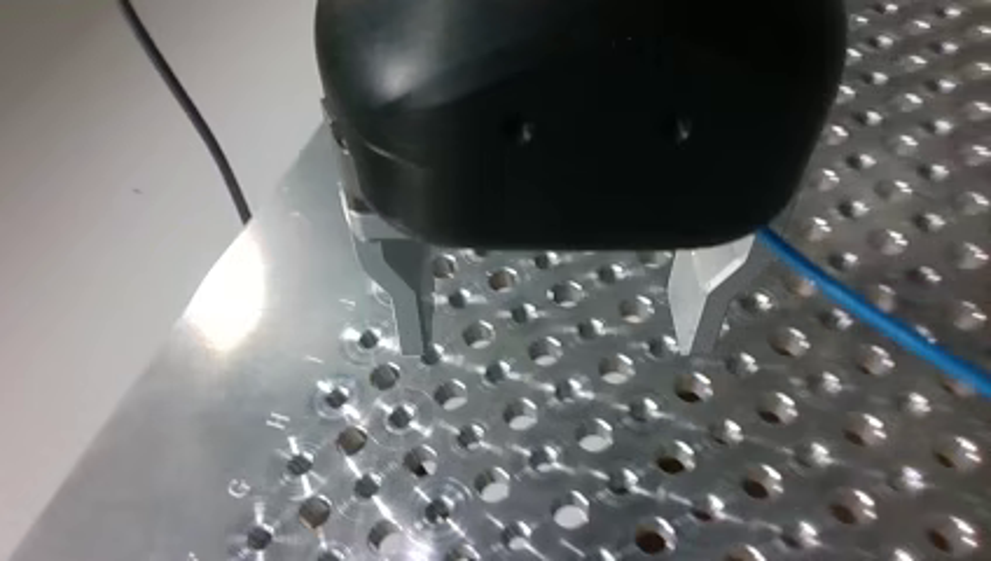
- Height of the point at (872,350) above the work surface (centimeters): 0.0
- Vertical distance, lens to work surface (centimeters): 17.0
